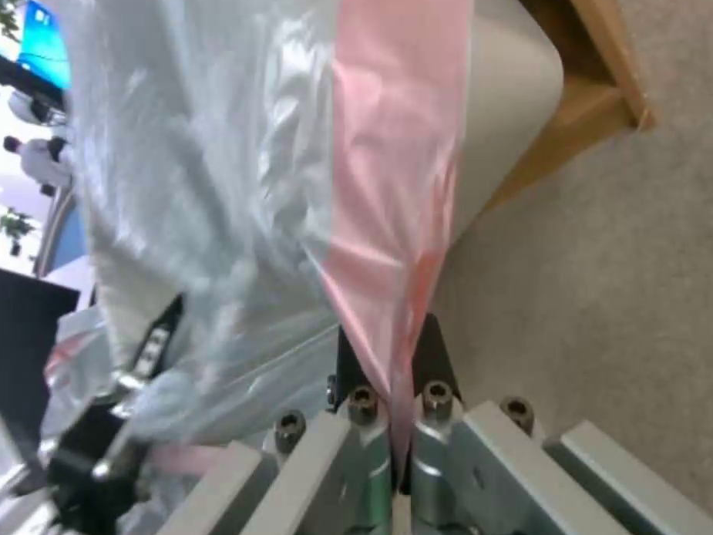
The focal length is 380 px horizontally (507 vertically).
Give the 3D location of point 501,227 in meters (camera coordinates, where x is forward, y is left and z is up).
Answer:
(0.512, -0.199, 0.041)

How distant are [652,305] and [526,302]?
12.9cm

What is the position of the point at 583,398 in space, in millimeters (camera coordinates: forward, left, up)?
(397, -244, -106)

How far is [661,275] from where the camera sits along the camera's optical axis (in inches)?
14.14

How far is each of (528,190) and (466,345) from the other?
0.583ft

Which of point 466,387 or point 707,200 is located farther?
point 466,387

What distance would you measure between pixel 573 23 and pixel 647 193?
0.530ft

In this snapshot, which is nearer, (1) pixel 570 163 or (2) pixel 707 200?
(2) pixel 707 200

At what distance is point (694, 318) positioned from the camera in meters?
0.336

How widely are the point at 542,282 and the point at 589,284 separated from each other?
53mm

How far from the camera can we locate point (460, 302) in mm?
544

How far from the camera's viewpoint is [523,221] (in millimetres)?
488

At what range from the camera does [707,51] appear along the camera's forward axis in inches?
14.47

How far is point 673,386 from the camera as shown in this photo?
0.340 meters

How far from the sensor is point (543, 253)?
458 mm

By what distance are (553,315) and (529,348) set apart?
0.040m

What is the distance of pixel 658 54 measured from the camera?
1.313 feet

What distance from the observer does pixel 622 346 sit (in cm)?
37.5

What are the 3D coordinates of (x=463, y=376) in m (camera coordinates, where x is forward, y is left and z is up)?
(0.517, -0.149, -0.113)

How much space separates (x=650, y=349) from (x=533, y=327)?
0.119m
